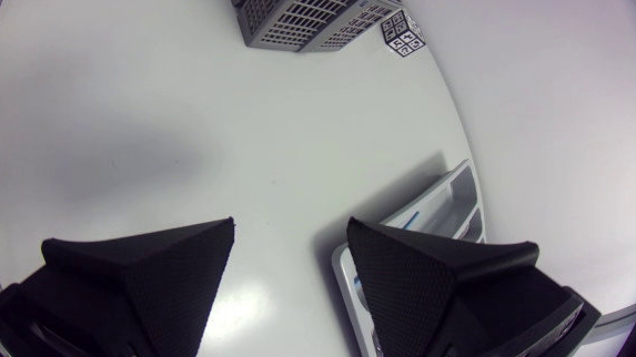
1. camera to the basket at <299, 7> distance pls
Roughly is fine.
185 millimetres
2. How far away from the viewer does the spot at <214, 185> sit? Roughly is fine.
189 millimetres
3. From where this photo was taken, how far away is the spot at <334, 355>? Roughly is fine.
229 millimetres
4. Tell me which of the spot at <209, 250> and the spot at <219, 73> is more distant from the lens.
the spot at <219, 73>
5. In terms of distance from the camera, does the spot at <101, 185> exceed the spot at <318, 191>? Reply YES or NO.
NO
6. How far is the spot at <331, 308> from where the picture was taken? Roughly is fine.
237 millimetres
